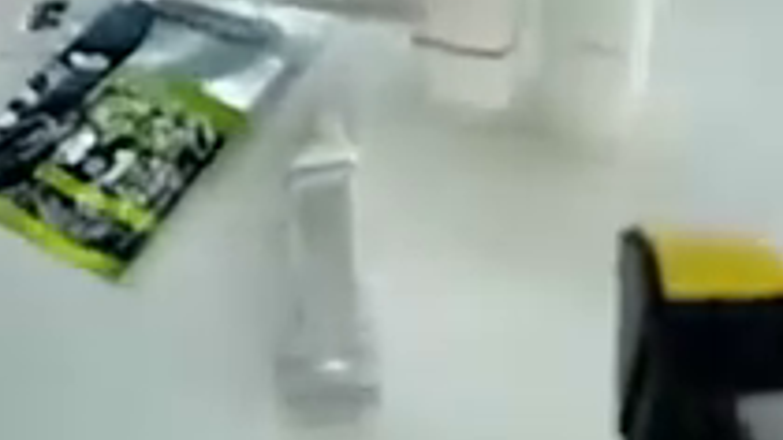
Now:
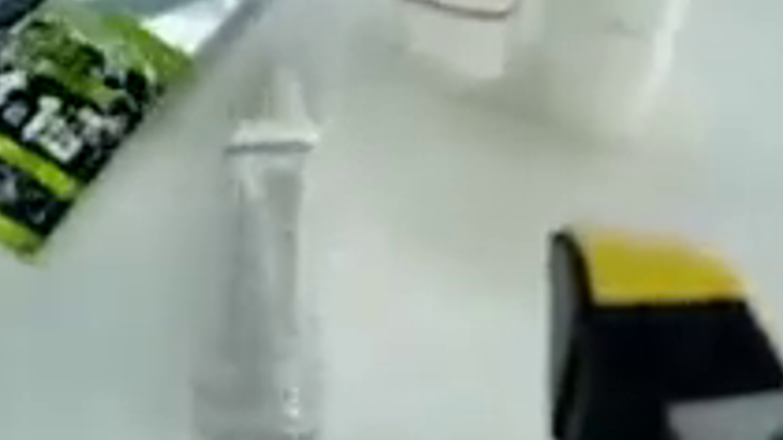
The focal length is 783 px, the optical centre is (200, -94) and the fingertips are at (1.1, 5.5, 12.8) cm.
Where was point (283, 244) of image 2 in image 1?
[337, 246]
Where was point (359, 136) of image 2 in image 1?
[394, 165]
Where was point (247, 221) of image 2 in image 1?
[305, 231]
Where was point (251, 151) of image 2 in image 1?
[305, 173]
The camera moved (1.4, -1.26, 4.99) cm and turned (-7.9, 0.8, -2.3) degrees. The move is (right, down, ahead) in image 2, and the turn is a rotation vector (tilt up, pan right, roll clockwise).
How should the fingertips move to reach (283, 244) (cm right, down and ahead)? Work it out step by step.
In image 1: (337, 246)
Lens distortion: noticeable, but triangulation still works here
Corrected for the turn = (337, 246) rotated by (7.9, -0.8, 2.3) degrees = (308, 128)
Disparity in y = 128 − 244 = -116 px
Pixels from centre = 128 − (-94) = 222 px
Depth = (focal length × move down − pixels from centre × move ahead) / disparity = (783 × (-1.26) − 222 × 4.99) / (-116) = (-986.58 − 1107.78) / (-116) = -2094.36 / (-116) = 18.1 cm
Right of the camera ≈ 2.1 cm
Down from the camera ≈ 8.4 cm
From the fingertips = (right, down, depth) − fingertips = (2.1, 8.4, 18.1) − (1.1, 5.5, 12.8) = (1.0, 2.9, 5.3) cm
Between the fingers? no
